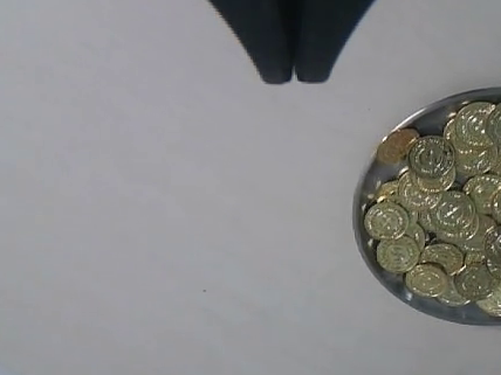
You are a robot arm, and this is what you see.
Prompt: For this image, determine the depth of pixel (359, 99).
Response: 39.7 cm, roughly.

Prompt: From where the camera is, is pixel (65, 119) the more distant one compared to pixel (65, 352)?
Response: Nope

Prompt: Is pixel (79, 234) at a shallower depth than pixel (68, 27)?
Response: Nope

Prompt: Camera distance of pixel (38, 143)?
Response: Its depth is about 48.5 cm.

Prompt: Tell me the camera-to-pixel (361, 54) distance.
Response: 38.3 cm, roughly.

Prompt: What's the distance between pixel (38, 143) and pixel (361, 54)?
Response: Roughly 27.0 cm in a straight line.

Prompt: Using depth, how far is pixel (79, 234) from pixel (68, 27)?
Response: About 18.0 cm apart.

